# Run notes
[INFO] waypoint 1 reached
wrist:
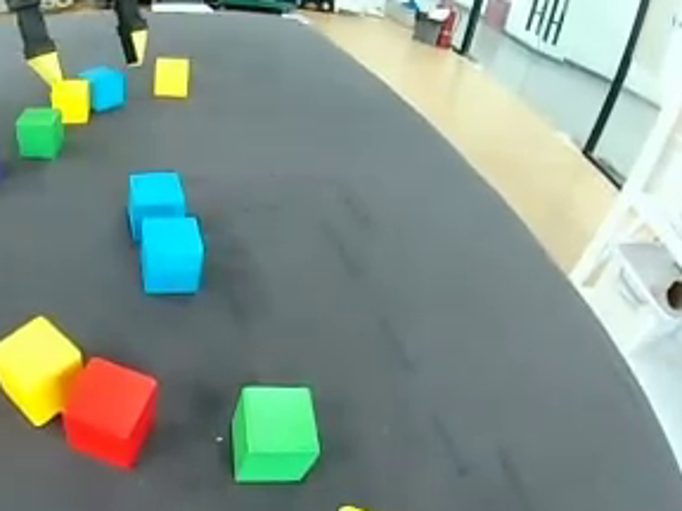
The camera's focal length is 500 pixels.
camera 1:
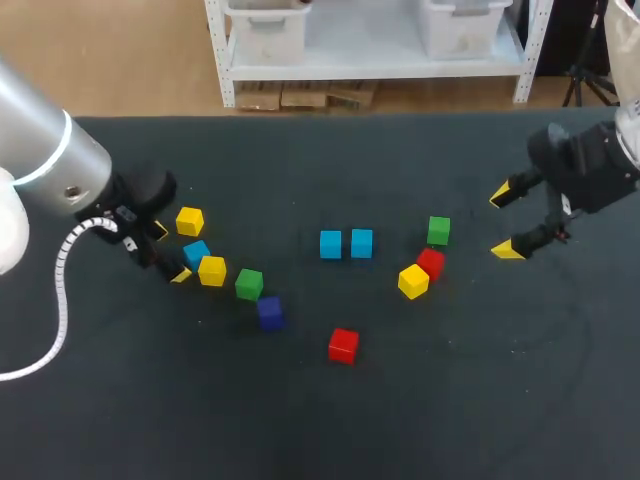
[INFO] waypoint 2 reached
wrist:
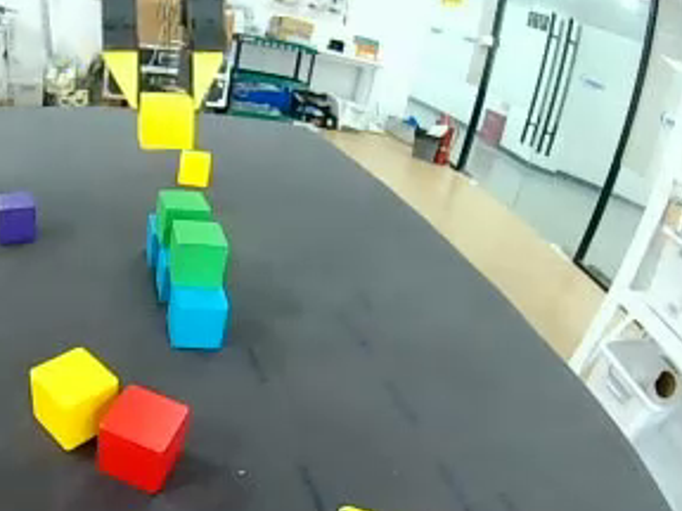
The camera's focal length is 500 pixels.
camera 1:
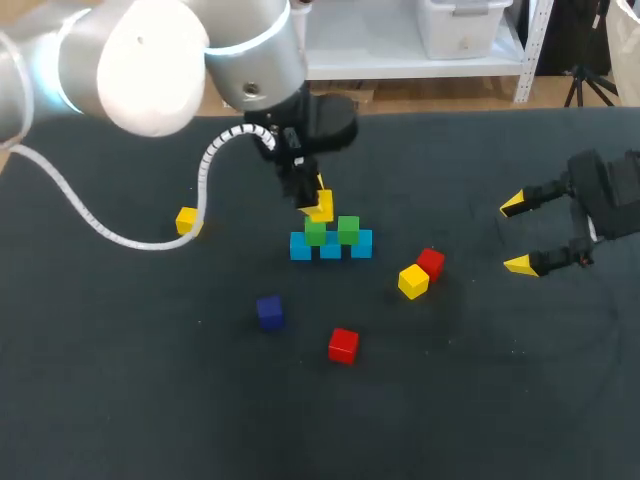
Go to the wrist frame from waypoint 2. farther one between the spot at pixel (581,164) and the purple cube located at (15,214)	spot at pixel (581,164)
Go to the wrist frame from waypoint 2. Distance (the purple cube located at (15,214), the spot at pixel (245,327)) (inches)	7.5
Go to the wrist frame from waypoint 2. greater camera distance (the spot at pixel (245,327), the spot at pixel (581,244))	spot at pixel (581,244)
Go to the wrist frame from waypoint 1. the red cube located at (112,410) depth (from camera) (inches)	6.6
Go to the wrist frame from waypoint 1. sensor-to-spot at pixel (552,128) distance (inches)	137.1
